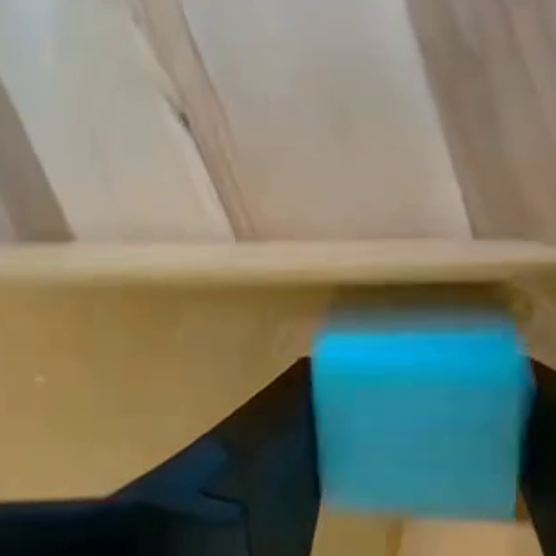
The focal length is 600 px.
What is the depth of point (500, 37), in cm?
12.5
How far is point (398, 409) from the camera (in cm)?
9.1
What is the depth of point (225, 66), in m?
0.13
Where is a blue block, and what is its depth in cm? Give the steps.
Position in the image: (422, 380)
Endpoints: (422, 314), (422, 514)
Size in the image = 514 - 314 = 200 px
Physical size ≈ 3.2 cm
Distance from the camera = focal length · physical size / size in the image = 600 · 3.2 / 200 = 9.6 cm
